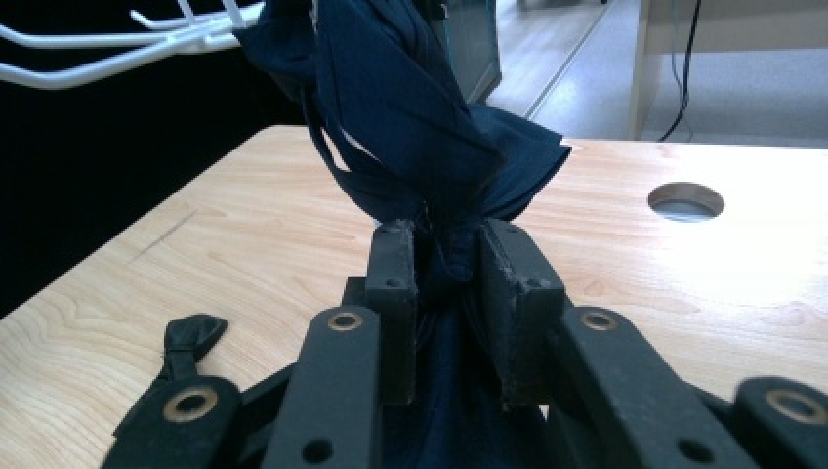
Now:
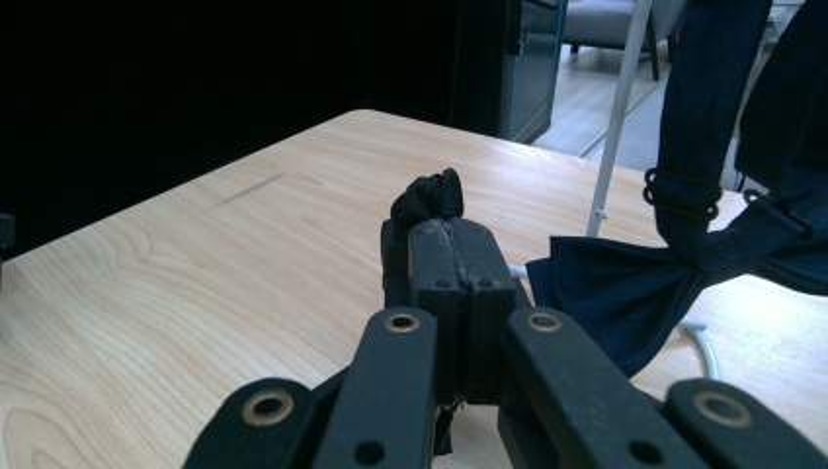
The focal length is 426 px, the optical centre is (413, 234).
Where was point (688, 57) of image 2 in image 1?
moved
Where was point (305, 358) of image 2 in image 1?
hidden
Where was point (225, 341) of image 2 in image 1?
[136, 384]
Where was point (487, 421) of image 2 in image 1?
hidden
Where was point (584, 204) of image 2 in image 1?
hidden
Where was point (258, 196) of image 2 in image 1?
[171, 240]
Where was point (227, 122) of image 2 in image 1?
[174, 154]
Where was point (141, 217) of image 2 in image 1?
[69, 285]
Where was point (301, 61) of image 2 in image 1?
[233, 76]
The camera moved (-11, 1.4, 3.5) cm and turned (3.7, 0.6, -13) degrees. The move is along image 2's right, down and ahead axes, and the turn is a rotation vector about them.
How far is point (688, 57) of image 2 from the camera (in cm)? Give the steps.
Match in image 1: it moved, so can't triangulate
Depth by eye ≈ 11.0 cm
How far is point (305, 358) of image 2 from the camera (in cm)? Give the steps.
Match in image 1: hidden, so can't triangulate
Depth by eye ≈ 25.2 cm
